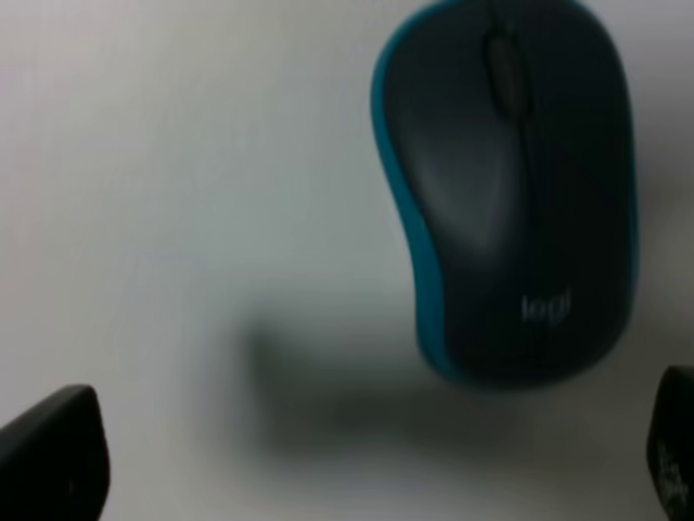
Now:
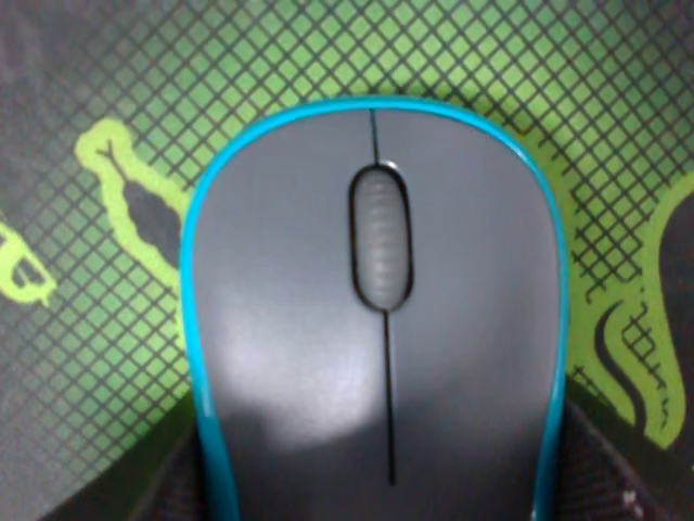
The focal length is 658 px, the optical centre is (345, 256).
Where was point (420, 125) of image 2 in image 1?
out of view
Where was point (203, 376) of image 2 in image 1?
moved
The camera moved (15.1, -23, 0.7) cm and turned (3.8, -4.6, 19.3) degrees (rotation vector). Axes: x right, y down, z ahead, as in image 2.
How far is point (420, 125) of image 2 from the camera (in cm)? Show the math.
Match in image 1: out of view, so can't triangulate
Estimated depth ≈ 10.3 cm
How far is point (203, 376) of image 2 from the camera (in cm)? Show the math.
Match in image 1: it moved, so can't triangulate
Estimated depth ≈ 9.9 cm
